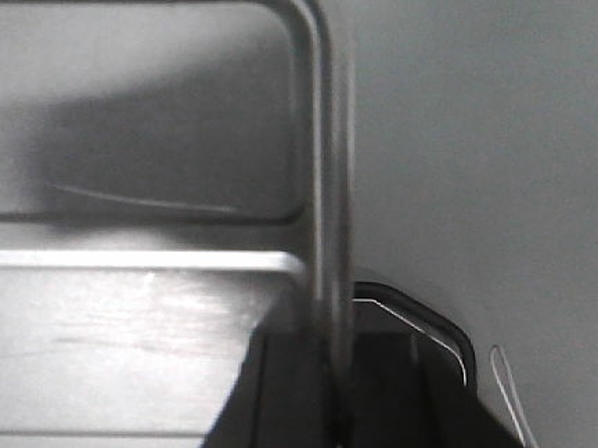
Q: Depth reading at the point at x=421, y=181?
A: 92.3 cm
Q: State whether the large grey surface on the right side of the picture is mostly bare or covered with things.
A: Mostly bare
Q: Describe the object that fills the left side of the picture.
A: It is a shiny grey metal-looking object with raised edges and recessed panels.
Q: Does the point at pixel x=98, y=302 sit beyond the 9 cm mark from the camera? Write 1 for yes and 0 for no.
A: 1
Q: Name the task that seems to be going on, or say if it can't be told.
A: Unclear from this photo
